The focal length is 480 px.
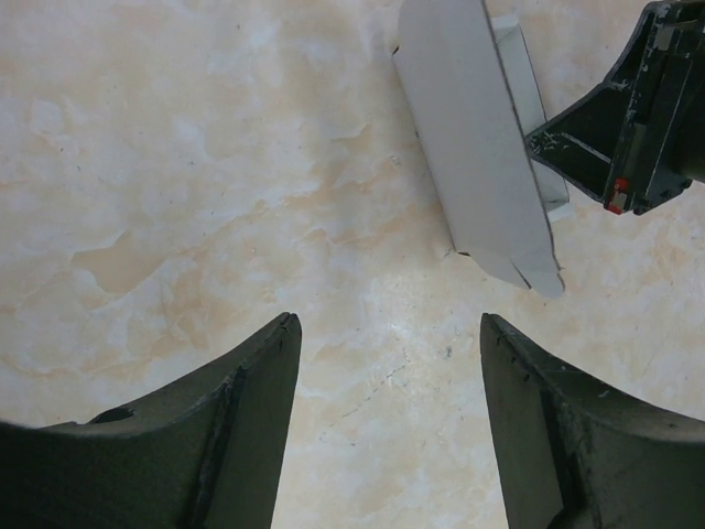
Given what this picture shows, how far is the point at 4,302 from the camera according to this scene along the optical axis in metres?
0.244

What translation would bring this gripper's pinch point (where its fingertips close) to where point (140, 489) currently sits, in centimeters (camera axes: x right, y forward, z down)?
(-3.7, -9.0, 0.8)

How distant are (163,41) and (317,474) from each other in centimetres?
26.0

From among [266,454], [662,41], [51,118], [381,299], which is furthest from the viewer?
[381,299]

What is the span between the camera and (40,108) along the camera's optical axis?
0.245m

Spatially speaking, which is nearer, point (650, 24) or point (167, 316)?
point (650, 24)

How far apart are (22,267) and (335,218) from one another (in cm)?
16.0

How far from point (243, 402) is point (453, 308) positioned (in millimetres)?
232

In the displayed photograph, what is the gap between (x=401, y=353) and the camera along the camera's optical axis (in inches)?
11.87

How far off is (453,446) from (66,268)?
0.825ft

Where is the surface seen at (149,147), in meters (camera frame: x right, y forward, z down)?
(-0.106, 0.258, -0.062)

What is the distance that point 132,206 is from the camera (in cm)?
25.7

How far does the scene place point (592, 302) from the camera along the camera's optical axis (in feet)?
1.119

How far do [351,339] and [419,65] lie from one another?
0.536 ft

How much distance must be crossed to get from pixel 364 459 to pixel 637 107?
25.0cm

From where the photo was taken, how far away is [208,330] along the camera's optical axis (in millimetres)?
270

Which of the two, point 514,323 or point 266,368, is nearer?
point 266,368

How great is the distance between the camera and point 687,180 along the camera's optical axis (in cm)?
24.3

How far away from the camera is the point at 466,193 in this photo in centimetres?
25.5

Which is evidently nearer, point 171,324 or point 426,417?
point 171,324

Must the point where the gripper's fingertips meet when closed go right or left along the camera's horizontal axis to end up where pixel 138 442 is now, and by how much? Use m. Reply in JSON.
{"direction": "left", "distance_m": 0.037}

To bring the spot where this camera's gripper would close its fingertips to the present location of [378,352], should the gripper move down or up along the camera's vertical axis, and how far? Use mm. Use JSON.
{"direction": "down", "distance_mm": 35}

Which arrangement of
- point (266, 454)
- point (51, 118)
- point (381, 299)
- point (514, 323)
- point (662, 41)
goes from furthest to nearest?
point (514, 323), point (381, 299), point (51, 118), point (662, 41), point (266, 454)

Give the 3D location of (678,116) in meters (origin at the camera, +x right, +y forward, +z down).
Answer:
(0.150, 0.206, -0.068)

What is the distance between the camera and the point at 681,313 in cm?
36.7

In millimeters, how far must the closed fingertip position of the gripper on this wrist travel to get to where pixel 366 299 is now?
145

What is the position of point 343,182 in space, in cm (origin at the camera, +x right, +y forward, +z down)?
(-0.5, 28.8, -4.9)
